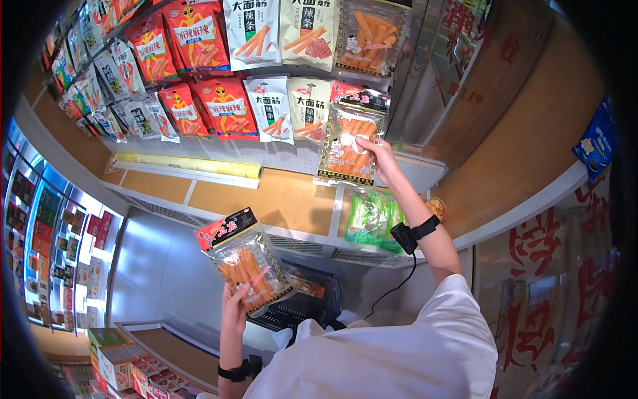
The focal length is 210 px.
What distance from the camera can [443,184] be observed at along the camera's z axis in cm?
87.7

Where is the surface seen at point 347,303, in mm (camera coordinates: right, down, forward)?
(239, 738, 1325)

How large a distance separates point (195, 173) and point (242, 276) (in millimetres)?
883

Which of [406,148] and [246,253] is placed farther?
[406,148]

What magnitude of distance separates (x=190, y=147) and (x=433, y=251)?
112.5cm

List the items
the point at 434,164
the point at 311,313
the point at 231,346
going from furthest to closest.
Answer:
the point at 311,313, the point at 434,164, the point at 231,346

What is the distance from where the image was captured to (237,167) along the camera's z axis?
1014 millimetres

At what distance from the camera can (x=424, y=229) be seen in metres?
0.35

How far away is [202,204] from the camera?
39.13 inches

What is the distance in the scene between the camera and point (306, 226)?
92.9 cm

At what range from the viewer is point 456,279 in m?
0.24

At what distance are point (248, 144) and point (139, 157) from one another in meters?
1.02

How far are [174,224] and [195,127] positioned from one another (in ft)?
4.43

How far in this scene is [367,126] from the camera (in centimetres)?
42.0

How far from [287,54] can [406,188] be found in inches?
15.52

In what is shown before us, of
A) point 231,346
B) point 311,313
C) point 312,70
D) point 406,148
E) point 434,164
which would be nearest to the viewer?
point 231,346

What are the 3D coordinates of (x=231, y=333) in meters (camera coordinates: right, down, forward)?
(-0.170, 0.276, 0.333)

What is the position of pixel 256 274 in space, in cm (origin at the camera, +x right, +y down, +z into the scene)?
(-12.1, 15.5, 39.9)

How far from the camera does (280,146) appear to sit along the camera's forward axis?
824 mm

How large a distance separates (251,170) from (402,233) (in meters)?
0.83

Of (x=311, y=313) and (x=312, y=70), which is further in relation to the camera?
(x=311, y=313)

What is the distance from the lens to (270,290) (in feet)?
1.35
